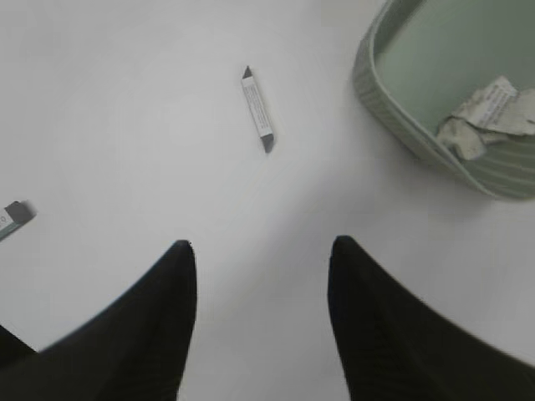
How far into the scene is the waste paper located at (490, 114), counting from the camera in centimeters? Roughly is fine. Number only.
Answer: 30
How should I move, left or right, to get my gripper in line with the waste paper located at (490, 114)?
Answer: right
